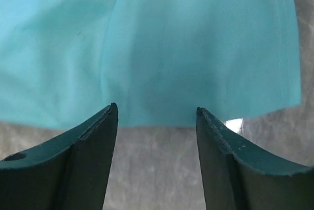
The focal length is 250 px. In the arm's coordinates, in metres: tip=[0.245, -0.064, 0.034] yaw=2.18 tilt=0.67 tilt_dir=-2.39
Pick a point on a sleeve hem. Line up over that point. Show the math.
Sleeve hem: at (289, 40)
Going straight down, the gripper lands at: (162, 99)
Gap right in the picture ≈ 0.082 m
Gap up in the picture ≈ 0.042 m
Picture right, in the arm's axes = (cos(yaw), sin(yaw)) = (cos(2.18), sin(2.18)) = (-0.572, 0.820)
Picture up, in the arm's axes = (-sin(yaw), cos(yaw)) = (-0.820, -0.572)
Move = gap right × picture right + gap up × picture up = 0.082 × (-0.572, 0.820) + 0.042 × (-0.820, -0.572) = (-0.081, 0.043) m
Target = tip + move = (0.245, -0.064) + (-0.081, 0.043) = (0.164, -0.021) m
Length of the move = √((-0.081)² + 0.043²) = 0.092 m
Lined up before moving (within 0.02 m)? 0.092 ≥ 0.02, so no
